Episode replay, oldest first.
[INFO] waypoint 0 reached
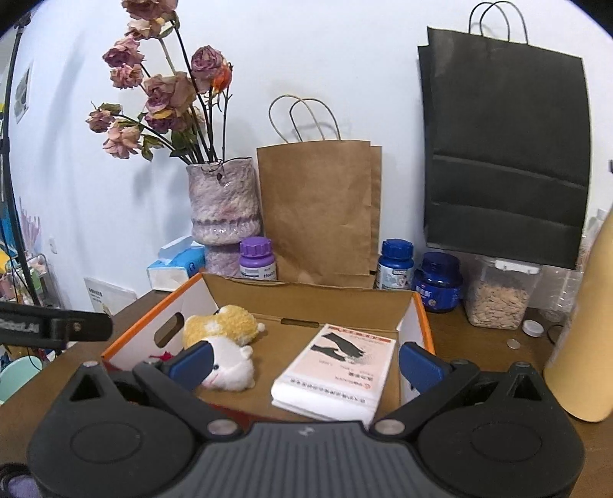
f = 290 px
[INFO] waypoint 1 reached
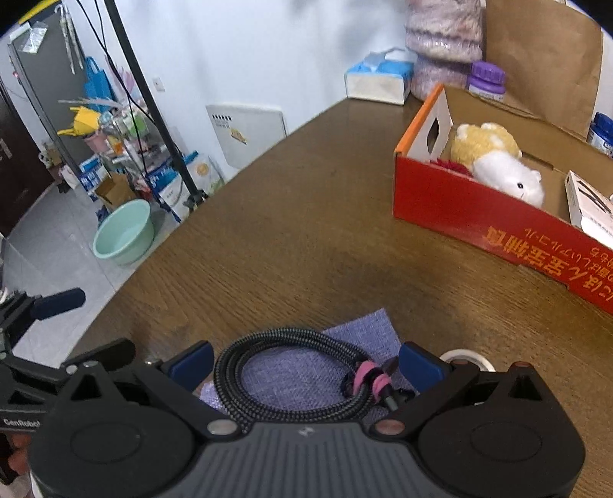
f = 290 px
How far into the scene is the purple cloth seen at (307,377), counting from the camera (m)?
About 0.163m.

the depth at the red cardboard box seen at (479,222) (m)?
The camera is 0.197m from the red cardboard box seen at (479,222).

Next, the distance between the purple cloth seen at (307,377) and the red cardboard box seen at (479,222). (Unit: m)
Roughly 0.177m.

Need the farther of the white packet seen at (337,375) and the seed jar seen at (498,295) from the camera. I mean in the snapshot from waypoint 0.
That would be the seed jar.

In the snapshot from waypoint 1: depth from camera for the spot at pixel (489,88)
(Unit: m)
I'd estimate 0.286m.

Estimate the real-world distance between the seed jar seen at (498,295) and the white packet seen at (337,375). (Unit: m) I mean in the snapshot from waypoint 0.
My estimate is 0.286m.

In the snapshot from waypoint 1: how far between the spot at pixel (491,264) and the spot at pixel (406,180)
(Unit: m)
That's roughly 0.105m.

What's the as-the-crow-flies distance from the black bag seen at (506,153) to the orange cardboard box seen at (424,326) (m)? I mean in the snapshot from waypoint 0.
Looks like 0.254m.

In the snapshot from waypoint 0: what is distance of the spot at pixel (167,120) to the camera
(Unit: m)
Estimated at 0.336m.

